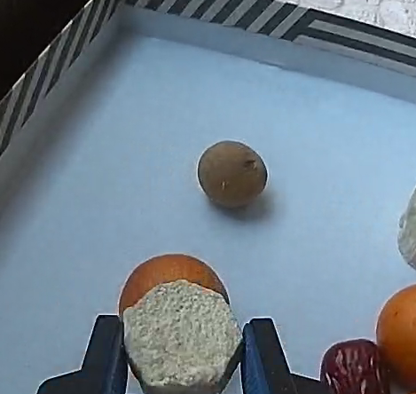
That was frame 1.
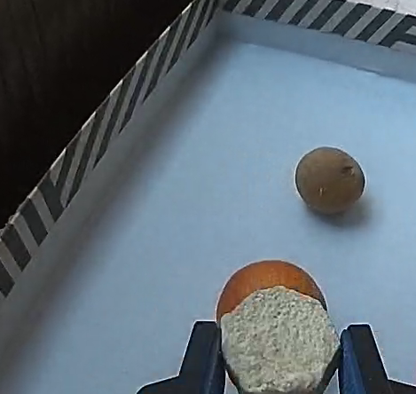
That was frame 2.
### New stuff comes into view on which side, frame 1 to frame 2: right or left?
left

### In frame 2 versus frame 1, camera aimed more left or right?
left

